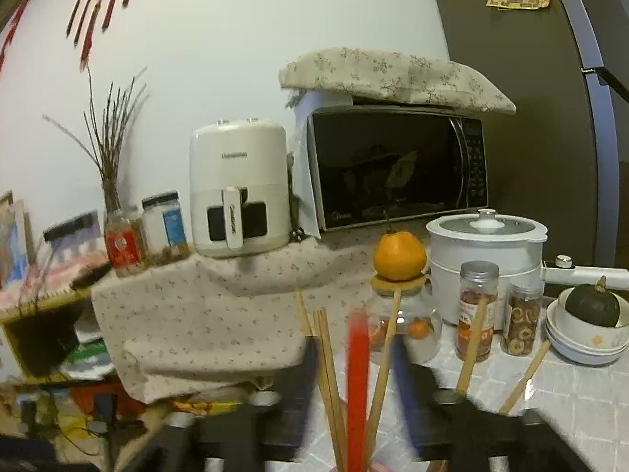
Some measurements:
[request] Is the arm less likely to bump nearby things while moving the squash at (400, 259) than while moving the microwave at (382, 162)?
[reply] Yes.
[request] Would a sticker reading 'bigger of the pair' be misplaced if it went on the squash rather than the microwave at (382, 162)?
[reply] Yes.
